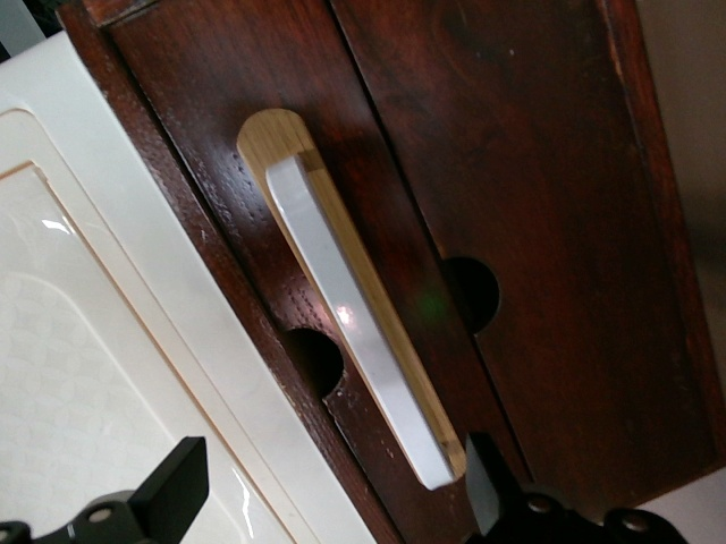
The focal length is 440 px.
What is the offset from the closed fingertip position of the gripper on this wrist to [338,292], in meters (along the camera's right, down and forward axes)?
(0.001, -0.047, 0.005)

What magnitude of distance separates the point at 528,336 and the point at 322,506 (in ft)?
0.473

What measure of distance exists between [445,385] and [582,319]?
0.075 m

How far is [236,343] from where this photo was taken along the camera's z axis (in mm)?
208

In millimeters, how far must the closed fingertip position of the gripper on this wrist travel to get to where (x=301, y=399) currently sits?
60

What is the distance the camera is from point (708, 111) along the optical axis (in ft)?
0.550

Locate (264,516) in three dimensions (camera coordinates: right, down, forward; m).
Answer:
(-0.056, 0.131, 0.241)

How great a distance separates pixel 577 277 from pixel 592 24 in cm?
10.7

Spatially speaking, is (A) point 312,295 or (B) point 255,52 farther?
(A) point 312,295

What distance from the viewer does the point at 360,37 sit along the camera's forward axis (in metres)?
0.172

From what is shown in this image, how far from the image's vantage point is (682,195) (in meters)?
0.199

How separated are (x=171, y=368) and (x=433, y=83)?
175 mm

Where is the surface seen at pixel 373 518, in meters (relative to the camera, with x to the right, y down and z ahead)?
(0.004, 0.135, 0.246)

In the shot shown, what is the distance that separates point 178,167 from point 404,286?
0.110m

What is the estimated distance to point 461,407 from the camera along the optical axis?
22.6 centimetres

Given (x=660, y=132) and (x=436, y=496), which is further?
(x=436, y=496)

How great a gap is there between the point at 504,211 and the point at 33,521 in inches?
11.21

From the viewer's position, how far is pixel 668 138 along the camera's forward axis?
192 mm

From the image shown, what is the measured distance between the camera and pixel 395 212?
0.194m

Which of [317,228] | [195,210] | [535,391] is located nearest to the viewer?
[317,228]

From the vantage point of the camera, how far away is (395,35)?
0.173m

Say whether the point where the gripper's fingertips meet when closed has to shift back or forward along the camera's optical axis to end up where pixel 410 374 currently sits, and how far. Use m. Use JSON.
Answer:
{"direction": "forward", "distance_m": 0.031}

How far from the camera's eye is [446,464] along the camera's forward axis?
200 mm

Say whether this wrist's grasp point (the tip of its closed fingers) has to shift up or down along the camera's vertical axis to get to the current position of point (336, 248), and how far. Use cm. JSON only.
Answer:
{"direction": "up", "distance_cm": 6.3}

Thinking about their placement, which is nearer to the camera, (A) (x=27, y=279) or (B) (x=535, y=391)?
(A) (x=27, y=279)

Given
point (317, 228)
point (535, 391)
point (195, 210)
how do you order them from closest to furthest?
point (317, 228)
point (195, 210)
point (535, 391)

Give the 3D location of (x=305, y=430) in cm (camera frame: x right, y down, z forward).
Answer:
(-3.1, 7.8, 22.6)
